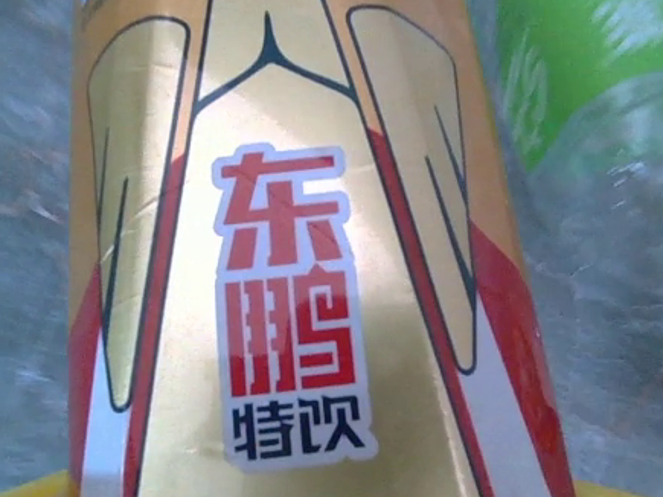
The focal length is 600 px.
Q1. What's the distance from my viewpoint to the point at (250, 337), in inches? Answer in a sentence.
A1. From the viewpoint of this photo, the point at (250, 337) is 2.5 inches away.

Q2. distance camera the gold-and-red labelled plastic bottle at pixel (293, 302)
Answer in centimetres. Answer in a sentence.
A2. The gold-and-red labelled plastic bottle at pixel (293, 302) has a depth from the camera of 6.3 centimetres.

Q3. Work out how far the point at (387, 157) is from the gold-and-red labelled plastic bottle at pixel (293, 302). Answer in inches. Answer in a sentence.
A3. The straight-line distance between the point at (387, 157) and the gold-and-red labelled plastic bottle at pixel (293, 302) is 0.8 inches.

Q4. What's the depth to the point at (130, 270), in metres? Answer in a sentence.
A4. From the lens, the point at (130, 270) is about 0.067 metres away.

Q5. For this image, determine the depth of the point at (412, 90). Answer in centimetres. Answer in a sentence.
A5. From the lens, the point at (412, 90) is about 7.3 centimetres away.

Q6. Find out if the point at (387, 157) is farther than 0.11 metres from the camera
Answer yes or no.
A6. No

